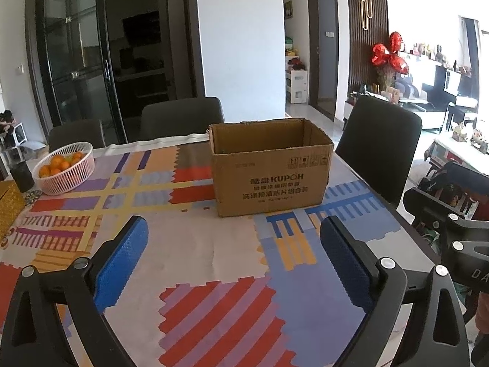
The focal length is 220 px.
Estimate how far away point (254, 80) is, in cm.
151.5
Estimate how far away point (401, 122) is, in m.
0.67
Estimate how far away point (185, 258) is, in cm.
35.4
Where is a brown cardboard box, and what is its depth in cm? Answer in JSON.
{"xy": [271, 165], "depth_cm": 38.7}
